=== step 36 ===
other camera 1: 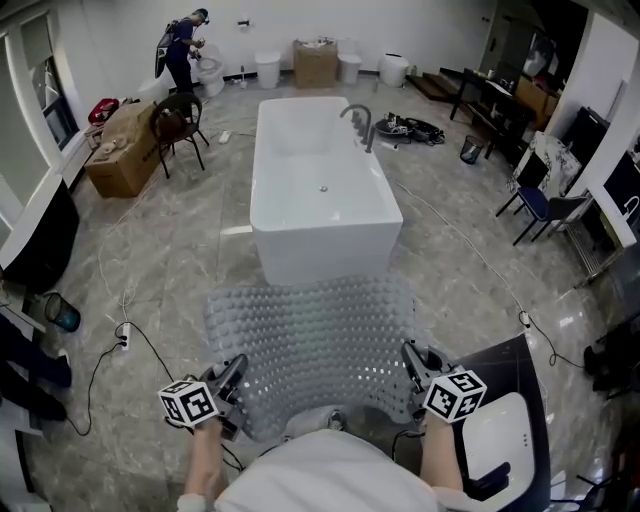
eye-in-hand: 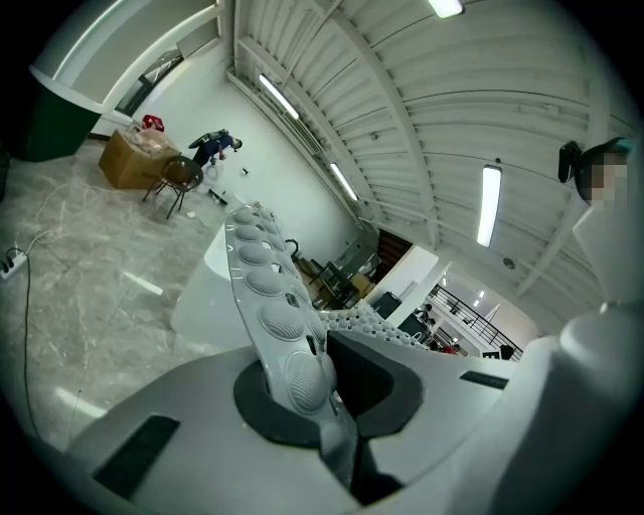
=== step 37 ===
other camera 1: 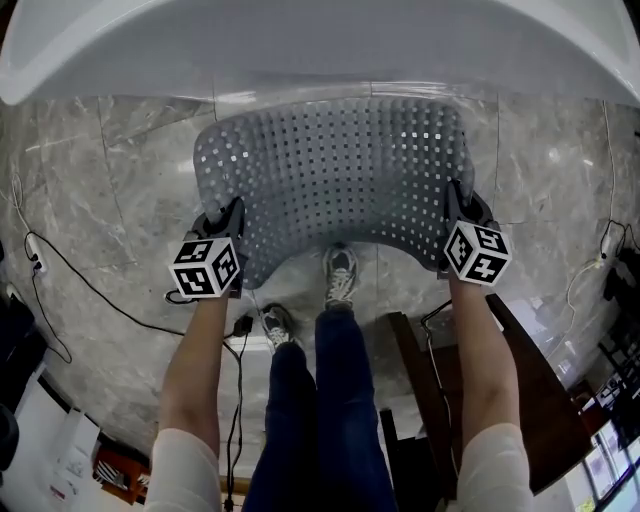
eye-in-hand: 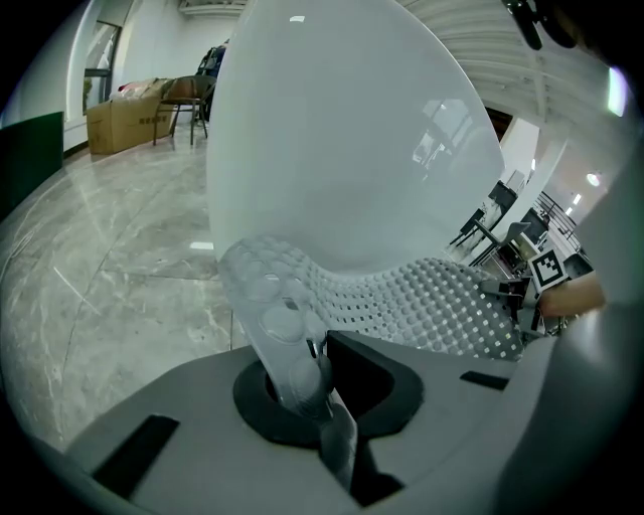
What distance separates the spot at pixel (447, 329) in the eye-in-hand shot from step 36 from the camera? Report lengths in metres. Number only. 6.0
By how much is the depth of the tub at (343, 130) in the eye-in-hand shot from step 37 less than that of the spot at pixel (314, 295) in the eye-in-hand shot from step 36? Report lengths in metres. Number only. 3.5
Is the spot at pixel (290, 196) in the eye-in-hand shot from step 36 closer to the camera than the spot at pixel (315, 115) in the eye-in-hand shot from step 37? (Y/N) N.
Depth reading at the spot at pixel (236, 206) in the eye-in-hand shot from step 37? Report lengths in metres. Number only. 0.2
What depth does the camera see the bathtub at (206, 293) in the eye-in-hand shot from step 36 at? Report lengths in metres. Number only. 0.7
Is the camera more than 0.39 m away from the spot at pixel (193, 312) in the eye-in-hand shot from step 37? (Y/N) N.
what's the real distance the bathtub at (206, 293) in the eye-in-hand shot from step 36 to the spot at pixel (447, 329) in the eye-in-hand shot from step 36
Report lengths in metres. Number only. 9.5
